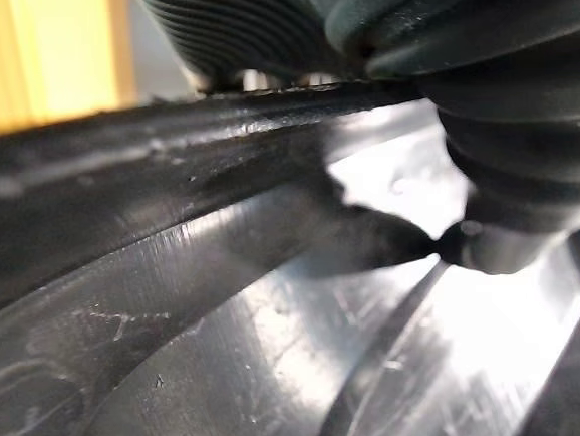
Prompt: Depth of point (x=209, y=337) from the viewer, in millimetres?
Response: 71 mm

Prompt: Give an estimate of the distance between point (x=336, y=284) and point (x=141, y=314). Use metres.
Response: 0.050 m

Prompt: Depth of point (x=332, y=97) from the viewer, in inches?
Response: 2.5 in

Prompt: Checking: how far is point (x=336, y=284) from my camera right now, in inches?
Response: 3.5 in

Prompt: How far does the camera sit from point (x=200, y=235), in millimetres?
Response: 68 mm

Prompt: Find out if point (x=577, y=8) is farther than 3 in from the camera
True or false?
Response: false

